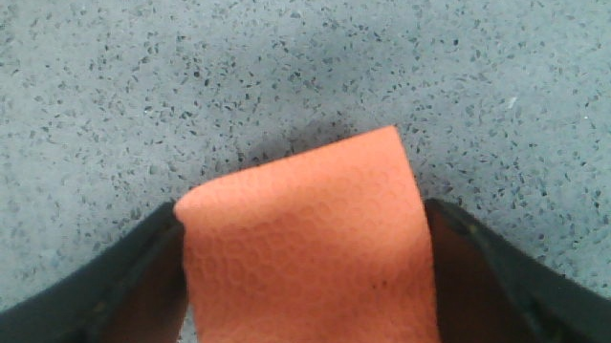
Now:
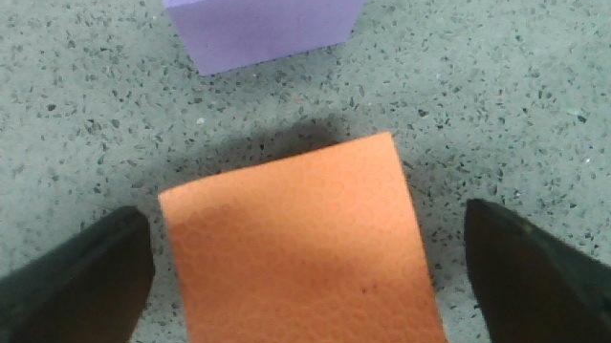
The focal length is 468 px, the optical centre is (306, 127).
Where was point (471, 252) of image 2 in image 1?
on the gripper
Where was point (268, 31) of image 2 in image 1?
out of view
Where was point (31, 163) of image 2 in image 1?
out of view
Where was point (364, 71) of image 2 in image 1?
out of view
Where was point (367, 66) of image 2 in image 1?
out of view
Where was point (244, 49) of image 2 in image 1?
out of view
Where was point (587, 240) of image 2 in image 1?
out of view
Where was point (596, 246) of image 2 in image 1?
out of view
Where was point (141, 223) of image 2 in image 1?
on the gripper
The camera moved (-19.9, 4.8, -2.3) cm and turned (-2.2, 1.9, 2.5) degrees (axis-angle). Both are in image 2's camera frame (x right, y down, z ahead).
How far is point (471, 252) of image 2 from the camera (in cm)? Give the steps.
In image 1: it moves with the camera, so can't triangulate
Depth ~ 10.6 cm
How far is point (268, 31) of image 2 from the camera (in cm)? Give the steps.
In image 1: out of view, so can't triangulate
Depth ~ 15.3 cm
